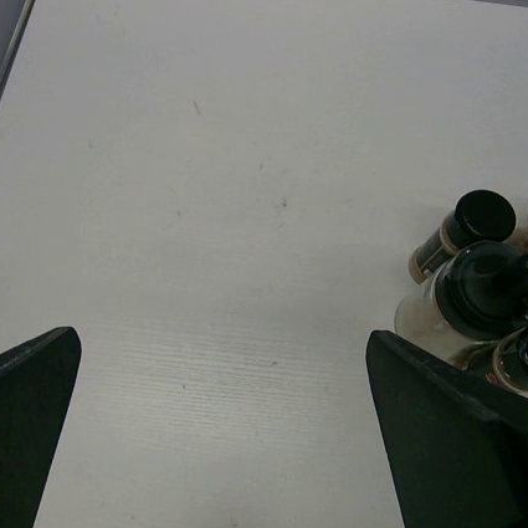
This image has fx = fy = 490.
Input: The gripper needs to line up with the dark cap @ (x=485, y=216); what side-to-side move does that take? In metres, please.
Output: Right: 0.169 m.
